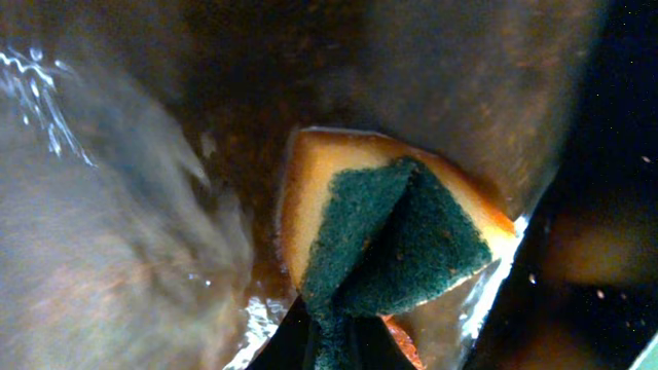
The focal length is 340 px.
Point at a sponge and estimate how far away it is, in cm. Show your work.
Location: (394, 230)
Edges: (297, 135), (420, 302)
Span in pixels = sqrt((420 - 297)^2 + (302 - 135)^2) = 207 px
Actual span ≈ 4.6 cm
Distance = focal length * actual span / span in pixels = 340 * 4.6 / 207 = 7.6 cm
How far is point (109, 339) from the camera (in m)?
0.095
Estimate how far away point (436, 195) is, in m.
0.070
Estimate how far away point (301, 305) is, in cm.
7.7
